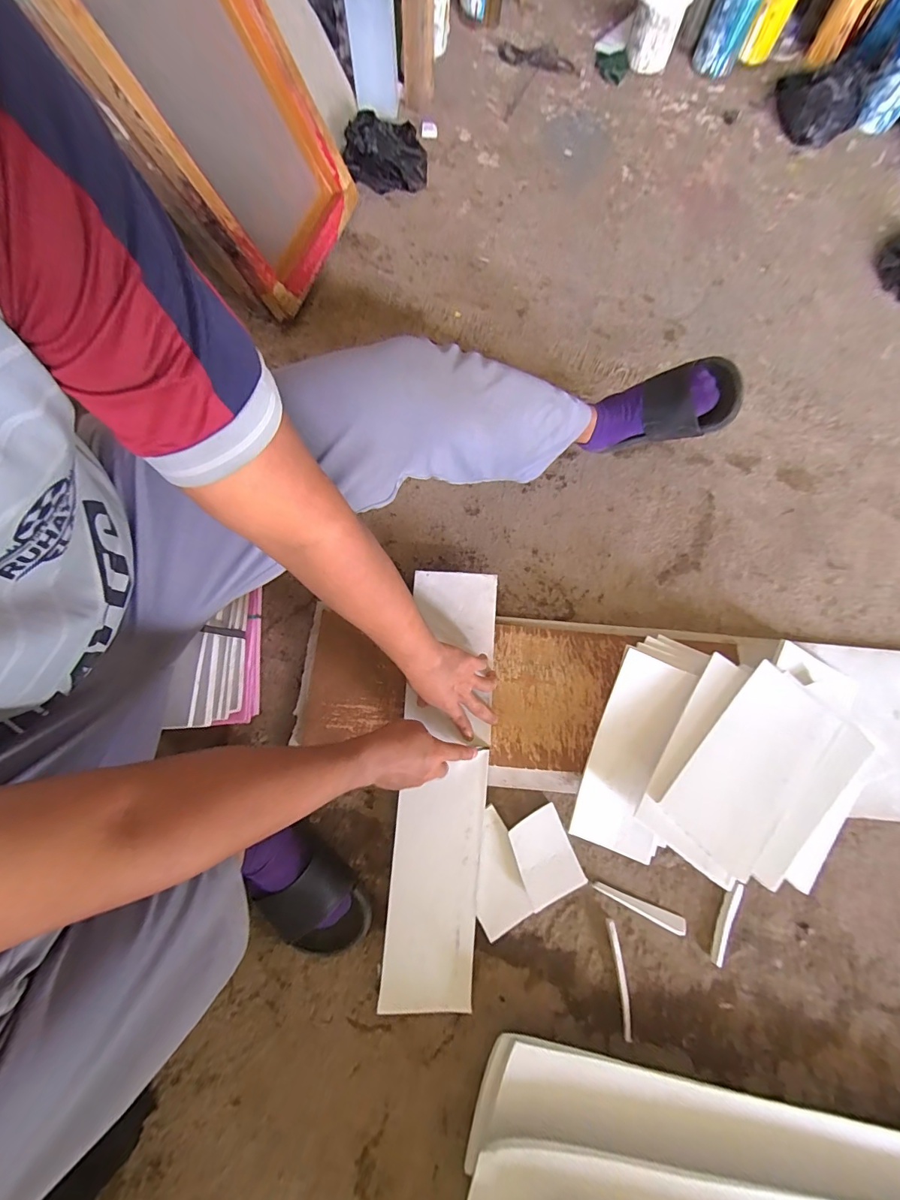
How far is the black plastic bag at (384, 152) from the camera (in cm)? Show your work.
Opposite edges: (342, 152), (427, 152)
True size ≈ 19.0 cm
Size in the image = 427 - 342 = 85 px
Focal length ≈ 420 px
Depth = focal length × true size / size in the image = 420 × 19.0 / 85 = 93.9 cm
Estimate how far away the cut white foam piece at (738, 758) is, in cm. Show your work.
Opposite edges: (804, 687), (691, 848)
True size ≈ 26.9 cm
Size in the image = √((804 - 691)² + (848 - 687)²) = 197 px
Depth = focal length × true size / size in the image = 420 × 26.9 / 197 = 57.4 cm
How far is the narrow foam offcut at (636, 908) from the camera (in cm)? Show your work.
Opposite edges: (593, 888), (687, 929)
True size ≈ 15.2 cm
Size in the image = √((687 - 593)² + (929 - 888)²) = 103 px
Depth = focal length × true size / size in the image = 420 × 15.2 / 103 = 62.0 cm
